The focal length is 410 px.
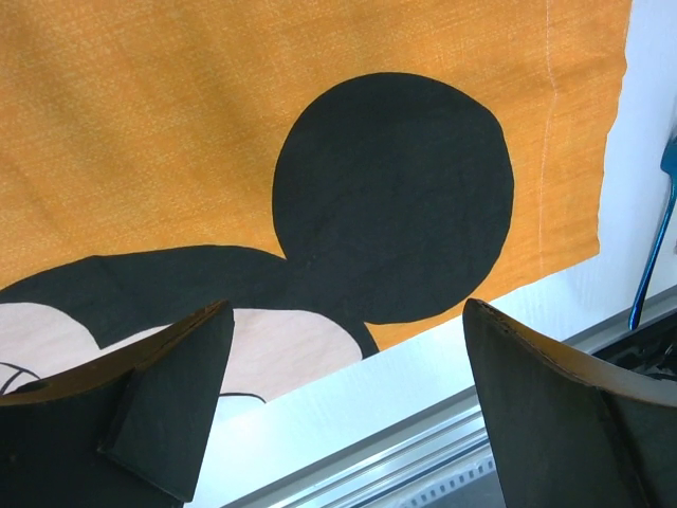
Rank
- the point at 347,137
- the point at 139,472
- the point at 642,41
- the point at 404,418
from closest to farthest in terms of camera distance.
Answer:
1. the point at 139,472
2. the point at 347,137
3. the point at 642,41
4. the point at 404,418

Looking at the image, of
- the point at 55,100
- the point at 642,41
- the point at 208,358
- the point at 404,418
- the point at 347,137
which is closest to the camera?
the point at 208,358

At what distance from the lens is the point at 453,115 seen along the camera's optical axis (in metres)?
0.203

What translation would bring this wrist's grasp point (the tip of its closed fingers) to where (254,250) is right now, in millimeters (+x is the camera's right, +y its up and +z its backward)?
(-46, 21, -61)

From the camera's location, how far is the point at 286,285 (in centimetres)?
22.8

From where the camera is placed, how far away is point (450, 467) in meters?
0.403

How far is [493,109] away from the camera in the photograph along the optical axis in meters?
0.207

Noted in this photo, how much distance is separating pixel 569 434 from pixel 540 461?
0.016m

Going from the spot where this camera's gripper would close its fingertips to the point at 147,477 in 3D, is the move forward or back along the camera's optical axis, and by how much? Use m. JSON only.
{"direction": "back", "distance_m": 0.063}

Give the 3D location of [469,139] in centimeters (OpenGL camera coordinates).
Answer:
(6.5, 6.0, -21.3)

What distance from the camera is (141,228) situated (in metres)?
0.185

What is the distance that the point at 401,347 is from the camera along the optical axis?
29.0 cm

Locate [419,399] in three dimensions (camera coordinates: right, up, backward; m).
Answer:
(0.061, -0.117, -0.333)

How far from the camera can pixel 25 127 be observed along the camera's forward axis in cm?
15.2

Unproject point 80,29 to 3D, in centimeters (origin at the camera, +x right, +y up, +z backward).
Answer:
(-9.2, 7.8, -14.2)

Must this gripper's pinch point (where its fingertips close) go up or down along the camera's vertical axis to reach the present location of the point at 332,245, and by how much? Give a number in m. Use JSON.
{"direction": "up", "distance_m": 0.024}

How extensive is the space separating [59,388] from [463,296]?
243mm

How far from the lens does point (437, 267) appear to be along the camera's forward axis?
0.255 m

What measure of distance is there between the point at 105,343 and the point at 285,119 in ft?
0.487

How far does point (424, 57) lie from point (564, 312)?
0.244 m

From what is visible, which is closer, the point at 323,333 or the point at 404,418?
the point at 323,333

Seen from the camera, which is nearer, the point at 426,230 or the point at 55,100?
the point at 55,100

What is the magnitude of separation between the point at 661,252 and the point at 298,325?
0.295 meters

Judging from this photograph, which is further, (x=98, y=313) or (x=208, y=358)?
(x=98, y=313)

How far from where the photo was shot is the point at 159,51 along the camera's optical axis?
0.152 meters

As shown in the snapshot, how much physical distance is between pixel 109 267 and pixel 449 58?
18.4 cm

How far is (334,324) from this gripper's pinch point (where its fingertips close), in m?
0.108
